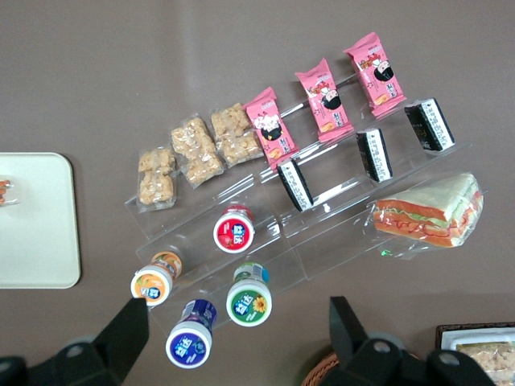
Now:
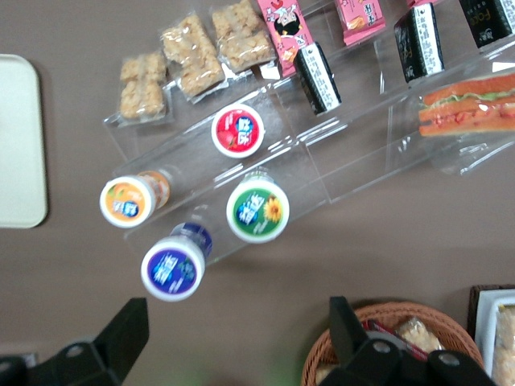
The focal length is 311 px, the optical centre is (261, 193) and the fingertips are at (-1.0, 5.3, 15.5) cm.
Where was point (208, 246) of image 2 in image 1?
[213, 317]
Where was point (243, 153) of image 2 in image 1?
[238, 250]
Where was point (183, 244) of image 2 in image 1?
[195, 329]
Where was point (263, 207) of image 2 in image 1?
[253, 303]
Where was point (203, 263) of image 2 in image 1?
[210, 339]
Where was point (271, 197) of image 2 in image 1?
[258, 296]
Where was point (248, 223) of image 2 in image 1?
[242, 313]
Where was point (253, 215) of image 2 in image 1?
[245, 309]
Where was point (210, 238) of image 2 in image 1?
[215, 310]
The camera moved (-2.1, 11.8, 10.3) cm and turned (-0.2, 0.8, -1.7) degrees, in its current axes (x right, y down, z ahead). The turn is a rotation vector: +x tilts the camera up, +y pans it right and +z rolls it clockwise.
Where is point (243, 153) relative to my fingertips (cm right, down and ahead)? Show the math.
Same point in image 1: (238, 250)
Lens distortion: small
With the camera's turn undone = (238, 250) rotated by (0.2, -0.8, 1.7) degrees = (232, 248)
Parallax in y = 248 − 153 = 95 px
Pixels from centre = 248 − 193 = 55 px
Depth = (focal length × move down − pixels from centre × move ahead) ÷ parallax = (311 × 11.8 − 55 × 10.3) ÷ 95 = (3669.8 − 566.5) ÷ 95 = 3103.3 ÷ 95 = 32.7 cm
Right of the camera = (x − centre x) × depth ÷ focal length = (243 − 261) × 32.7 ÷ 311 = -1.9 cm
Down from the camera = (y − centre y) × depth ÷ focal length = (153 − 193) × 32.7 ÷ 311 = -4.2 cm
Offset = (right, down, depth) − fingertips = (-1.9, -4.2, 32.7) − (-1.0, 5.3, 15.5) = (-0.9, -9.5, 17.2) cm
If I closed now, would that point be between the fingertips? no
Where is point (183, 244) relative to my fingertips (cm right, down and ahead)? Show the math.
Same point in image 1: (195, 329)
Lens distortion: small
With the camera's turn undone = (195, 329) rotated by (0.2, -0.8, 1.7) degrees = (187, 326)
Parallax in y = 326 − 244 = 82 px
Pixels from centre = 326 − 193 = 133 px
Depth = (focal length × move down − pixels from centre × move ahead) ÷ parallax = (311 × 11.8 − 133 × 10.3) ÷ 82 = (3669.8 − 1369.9) ÷ 82 = 2299.9 ÷ 82 = 28.0 cm
Right of the camera = (x − centre x) × depth ÷ focal length = (183 − 261) × 28.0 ÷ 311 = -7.0 cm
Down from the camera = (y − centre y) × depth ÷ focal length = (244 − 193) × 28.0 ÷ 311 = 4.6 cm
Offset = (right, down, depth) − fingertips = (-7.0, 4.6, 28.0) − (-1.0, 5.3, 15.5) = (-6.0, -0.7, 12.5) cm
If I closed now, would that point be between the fingertips? no
